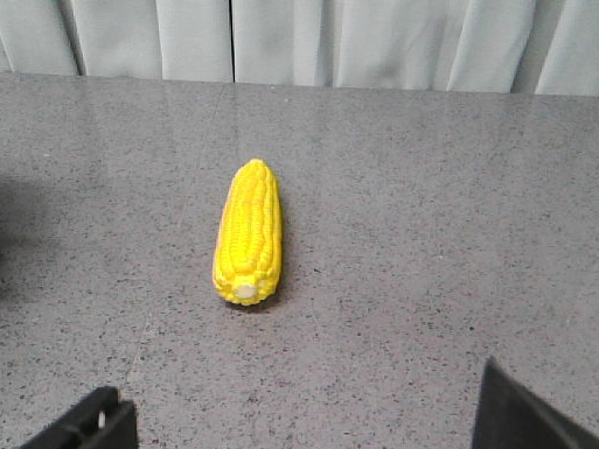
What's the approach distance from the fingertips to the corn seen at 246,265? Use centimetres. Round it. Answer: 28 cm
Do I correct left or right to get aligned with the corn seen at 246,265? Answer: left
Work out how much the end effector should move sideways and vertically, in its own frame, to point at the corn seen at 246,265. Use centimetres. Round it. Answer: left 4 cm, then down 7 cm
